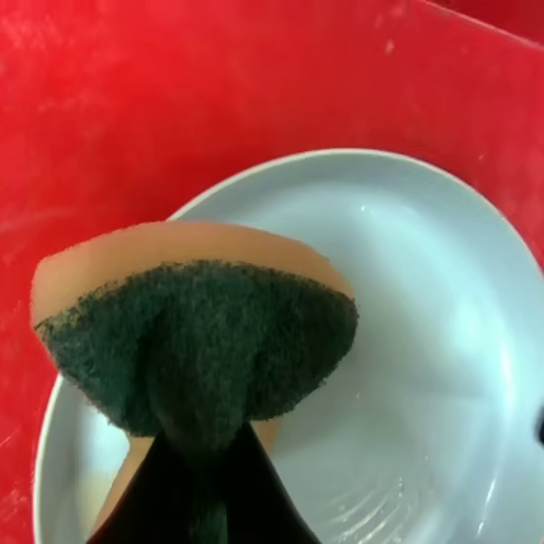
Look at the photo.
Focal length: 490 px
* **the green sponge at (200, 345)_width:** 3.8 cm
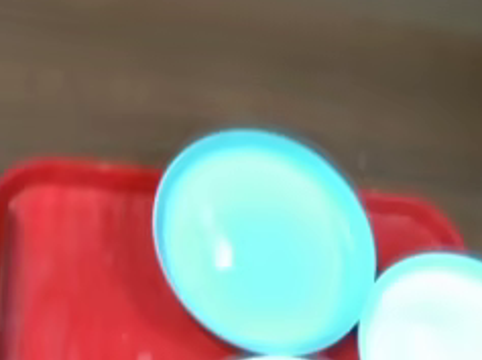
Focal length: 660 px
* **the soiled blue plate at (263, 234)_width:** 18.2 cm
